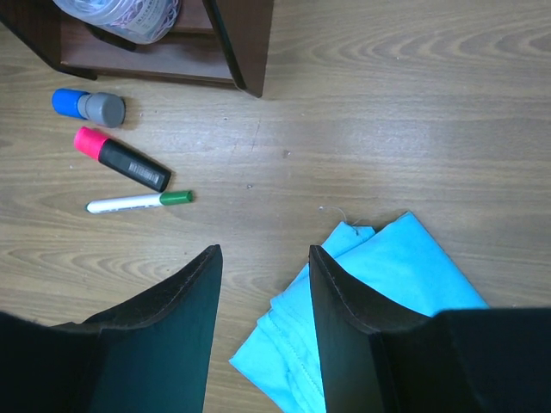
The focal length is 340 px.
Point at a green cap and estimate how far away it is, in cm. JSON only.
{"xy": [170, 198], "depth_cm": 33.2}
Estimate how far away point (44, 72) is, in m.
0.359
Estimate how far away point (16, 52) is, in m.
0.364
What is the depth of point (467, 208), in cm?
28.2
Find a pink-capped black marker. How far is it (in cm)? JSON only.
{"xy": [121, 158], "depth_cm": 33.4}
